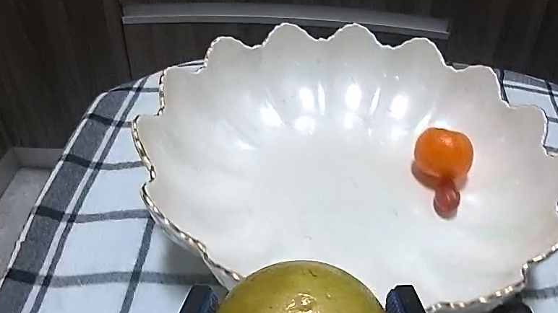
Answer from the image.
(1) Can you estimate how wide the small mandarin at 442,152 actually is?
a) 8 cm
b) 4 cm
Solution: b
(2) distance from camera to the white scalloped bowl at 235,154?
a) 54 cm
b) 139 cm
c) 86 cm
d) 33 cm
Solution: d
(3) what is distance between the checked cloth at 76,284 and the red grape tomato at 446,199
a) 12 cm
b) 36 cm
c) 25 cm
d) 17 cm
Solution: c
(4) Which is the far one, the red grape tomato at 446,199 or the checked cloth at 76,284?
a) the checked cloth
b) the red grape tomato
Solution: b
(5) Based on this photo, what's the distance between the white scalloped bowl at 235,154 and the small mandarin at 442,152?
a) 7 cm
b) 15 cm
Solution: b
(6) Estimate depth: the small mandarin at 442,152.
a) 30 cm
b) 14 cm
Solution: a
